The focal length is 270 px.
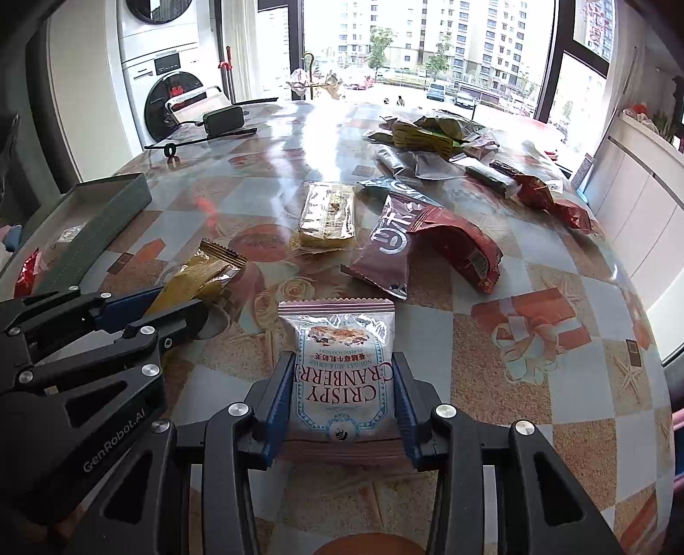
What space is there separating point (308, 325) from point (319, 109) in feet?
1.49

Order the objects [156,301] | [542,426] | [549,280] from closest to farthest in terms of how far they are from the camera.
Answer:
[542,426]
[156,301]
[549,280]

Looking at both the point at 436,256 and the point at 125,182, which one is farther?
the point at 125,182

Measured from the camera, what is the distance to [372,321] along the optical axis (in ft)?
0.39

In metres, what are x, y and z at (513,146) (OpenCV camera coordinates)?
(0.295, -0.232, 0.358)

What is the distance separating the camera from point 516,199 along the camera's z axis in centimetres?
22.9

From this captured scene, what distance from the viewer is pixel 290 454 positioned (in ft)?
0.29

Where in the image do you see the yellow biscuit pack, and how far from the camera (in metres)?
(328, 216), 0.171 metres

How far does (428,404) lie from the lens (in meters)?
0.08

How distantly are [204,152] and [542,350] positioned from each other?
0.41 m

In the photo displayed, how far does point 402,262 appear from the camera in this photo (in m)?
0.14

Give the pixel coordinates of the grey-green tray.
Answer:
[105, 220]

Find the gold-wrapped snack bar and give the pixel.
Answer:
[201,277]

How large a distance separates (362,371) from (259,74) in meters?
1.97

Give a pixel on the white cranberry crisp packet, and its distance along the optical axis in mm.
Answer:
(343, 377), 97 mm

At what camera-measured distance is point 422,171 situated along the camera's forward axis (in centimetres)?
21.8

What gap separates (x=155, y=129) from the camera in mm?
1017

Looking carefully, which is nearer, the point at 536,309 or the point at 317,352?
the point at 317,352

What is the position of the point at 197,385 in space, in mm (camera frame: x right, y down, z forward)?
(-70, 51, 109)

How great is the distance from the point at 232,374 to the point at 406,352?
8.4 centimetres

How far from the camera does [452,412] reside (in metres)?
0.07
